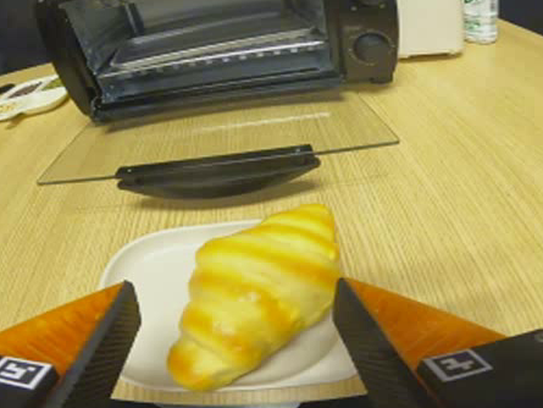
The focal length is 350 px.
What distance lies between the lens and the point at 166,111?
0.425 meters

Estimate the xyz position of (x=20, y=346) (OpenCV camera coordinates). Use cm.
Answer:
(-7.6, 5.0, 7.8)

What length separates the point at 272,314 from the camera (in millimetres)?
173

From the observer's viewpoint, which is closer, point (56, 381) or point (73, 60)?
point (56, 381)

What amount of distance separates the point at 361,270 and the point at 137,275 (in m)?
0.171

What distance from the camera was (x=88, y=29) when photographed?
0.372 metres

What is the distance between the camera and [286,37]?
46.3cm

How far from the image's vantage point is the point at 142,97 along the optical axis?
422 mm

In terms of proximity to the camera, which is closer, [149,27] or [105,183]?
[105,183]

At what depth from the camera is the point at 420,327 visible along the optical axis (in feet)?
0.348

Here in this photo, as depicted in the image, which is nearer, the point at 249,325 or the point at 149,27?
the point at 249,325

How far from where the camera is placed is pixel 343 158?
33.7cm

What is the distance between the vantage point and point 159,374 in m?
0.187

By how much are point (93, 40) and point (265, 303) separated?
43.0 centimetres

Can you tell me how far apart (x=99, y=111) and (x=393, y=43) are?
0.414 m

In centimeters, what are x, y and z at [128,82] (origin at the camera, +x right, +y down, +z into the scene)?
(-19.6, -17.1, 43.1)

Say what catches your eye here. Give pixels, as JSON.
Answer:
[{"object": "toaster oven", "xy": [222, 32]}]

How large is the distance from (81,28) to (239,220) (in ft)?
1.077
